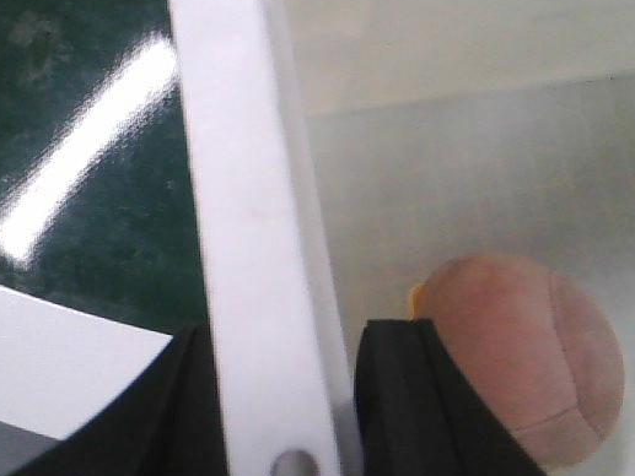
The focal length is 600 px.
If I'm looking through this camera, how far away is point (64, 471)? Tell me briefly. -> Its depth is about 2.8 inches.
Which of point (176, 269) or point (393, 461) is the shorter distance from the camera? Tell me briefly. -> Point (393, 461) is the nearer one.
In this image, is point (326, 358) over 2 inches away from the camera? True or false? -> True.
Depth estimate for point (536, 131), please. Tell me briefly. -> About 13.6 inches.
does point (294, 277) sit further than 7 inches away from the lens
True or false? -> False.
